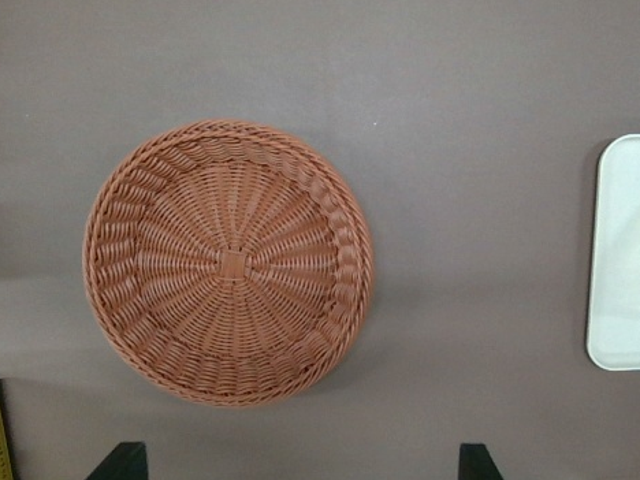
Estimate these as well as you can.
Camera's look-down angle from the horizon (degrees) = 84
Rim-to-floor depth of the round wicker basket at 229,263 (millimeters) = 45
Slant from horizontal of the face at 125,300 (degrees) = 58
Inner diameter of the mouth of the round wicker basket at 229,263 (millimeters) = 274
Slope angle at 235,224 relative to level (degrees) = 1
